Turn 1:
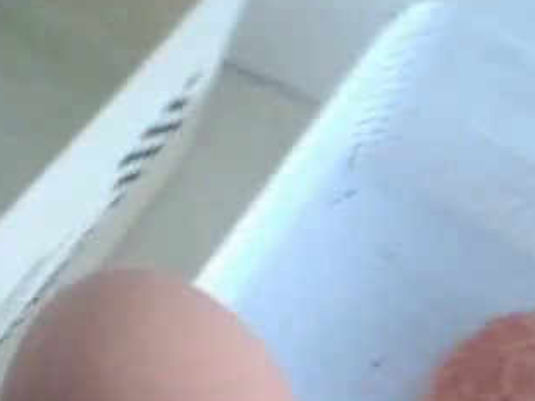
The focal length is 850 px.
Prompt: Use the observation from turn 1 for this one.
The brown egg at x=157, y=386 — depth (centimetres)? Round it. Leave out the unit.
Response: 10

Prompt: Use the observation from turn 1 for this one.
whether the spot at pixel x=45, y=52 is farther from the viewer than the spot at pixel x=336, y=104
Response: yes

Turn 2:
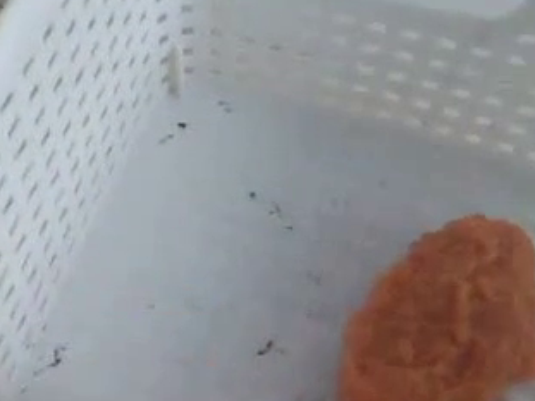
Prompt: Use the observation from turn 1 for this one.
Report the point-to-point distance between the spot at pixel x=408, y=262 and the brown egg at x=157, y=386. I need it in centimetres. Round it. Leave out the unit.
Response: 28

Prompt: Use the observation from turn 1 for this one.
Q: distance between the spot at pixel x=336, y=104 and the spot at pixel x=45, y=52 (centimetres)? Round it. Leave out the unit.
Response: 16

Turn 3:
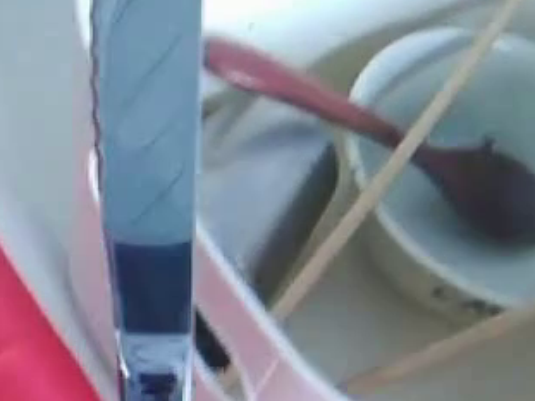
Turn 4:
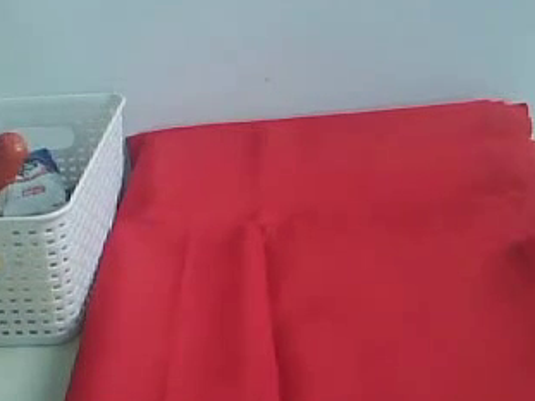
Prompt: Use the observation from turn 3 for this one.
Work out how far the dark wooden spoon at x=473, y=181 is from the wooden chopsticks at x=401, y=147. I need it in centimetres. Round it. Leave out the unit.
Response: 5

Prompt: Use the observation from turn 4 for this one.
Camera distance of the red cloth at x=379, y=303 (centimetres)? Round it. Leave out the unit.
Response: 49

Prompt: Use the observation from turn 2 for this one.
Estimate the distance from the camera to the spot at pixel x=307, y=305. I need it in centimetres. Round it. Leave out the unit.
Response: 23

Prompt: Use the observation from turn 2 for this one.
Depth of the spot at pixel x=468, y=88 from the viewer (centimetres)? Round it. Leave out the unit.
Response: 25

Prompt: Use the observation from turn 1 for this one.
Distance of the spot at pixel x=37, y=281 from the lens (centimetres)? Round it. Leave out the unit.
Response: 25

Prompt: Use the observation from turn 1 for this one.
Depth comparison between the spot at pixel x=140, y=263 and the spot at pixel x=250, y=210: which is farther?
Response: spot at pixel x=140, y=263

